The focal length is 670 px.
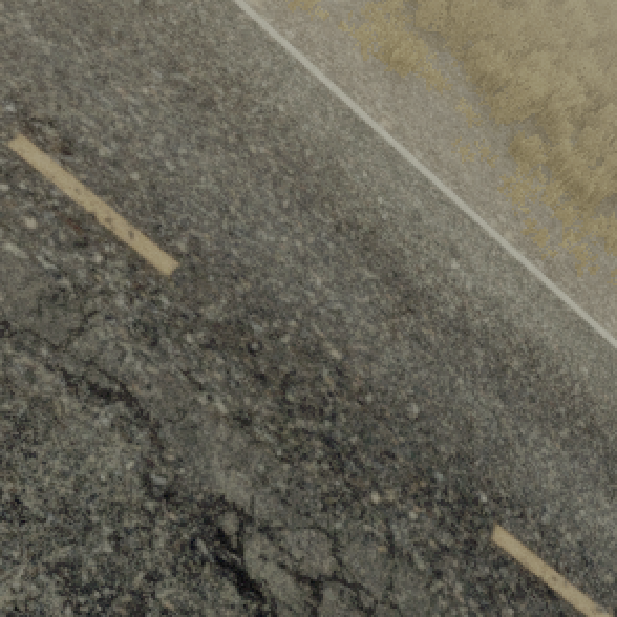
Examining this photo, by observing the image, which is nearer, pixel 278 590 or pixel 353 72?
pixel 278 590

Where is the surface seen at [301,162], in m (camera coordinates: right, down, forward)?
(-0.13, -1.33, 6.92)

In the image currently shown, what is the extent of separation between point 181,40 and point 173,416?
12.8 feet

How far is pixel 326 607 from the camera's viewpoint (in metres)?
4.53

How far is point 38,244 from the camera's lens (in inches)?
185

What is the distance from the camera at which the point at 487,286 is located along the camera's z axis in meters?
7.71

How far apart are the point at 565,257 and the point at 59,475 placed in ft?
24.2

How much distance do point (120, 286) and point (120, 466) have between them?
140 cm

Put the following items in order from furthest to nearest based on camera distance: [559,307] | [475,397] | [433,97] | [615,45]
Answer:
[615,45]
[433,97]
[559,307]
[475,397]

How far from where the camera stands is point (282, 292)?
5.83 meters

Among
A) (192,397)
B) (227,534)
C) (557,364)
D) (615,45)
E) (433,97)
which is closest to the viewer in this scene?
(227,534)

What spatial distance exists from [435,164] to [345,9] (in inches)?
90.9

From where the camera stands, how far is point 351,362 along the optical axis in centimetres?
588

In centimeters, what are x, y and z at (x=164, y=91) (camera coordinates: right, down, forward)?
(-131, -186, 628)

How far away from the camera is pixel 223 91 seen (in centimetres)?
678

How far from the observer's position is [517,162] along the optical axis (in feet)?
32.3

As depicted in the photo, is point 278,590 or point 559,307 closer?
point 278,590

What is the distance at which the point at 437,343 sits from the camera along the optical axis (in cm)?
668

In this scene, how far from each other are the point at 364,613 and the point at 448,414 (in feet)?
7.04

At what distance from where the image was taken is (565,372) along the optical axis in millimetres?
7719

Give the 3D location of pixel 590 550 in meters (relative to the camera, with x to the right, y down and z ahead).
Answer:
(2.58, 2.28, 6.43)

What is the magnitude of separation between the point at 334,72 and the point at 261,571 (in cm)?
597

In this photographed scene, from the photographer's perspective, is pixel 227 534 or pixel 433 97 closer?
pixel 227 534
